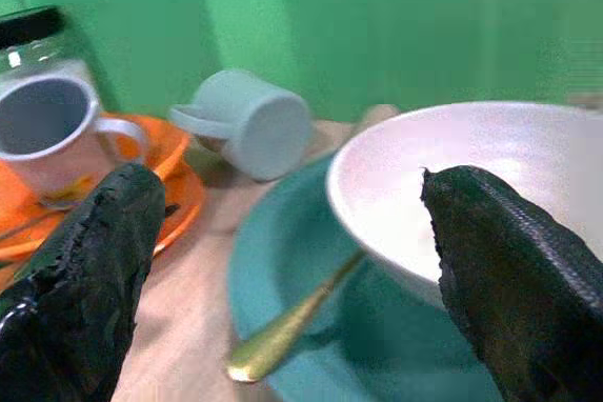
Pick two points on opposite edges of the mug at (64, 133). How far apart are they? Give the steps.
Real size ≈ 7.8 cm
Opposite edges: (23, 181), (97, 98)
Size in pixels = √((97 − 23)² + (181 − 98)²) = 111 px
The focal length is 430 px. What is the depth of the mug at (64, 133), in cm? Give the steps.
Distance = focal length × real size ÷ size in pixels = 430 × 7.8 ÷ 111 = 30.2 cm
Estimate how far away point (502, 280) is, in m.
0.071
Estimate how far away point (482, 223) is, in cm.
7.5
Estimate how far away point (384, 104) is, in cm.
37.5
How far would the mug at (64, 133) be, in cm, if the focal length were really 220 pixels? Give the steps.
Distance = focal length × real size ÷ size in pixels = 220 × 7.8 ÷ 111 = 15.5 cm
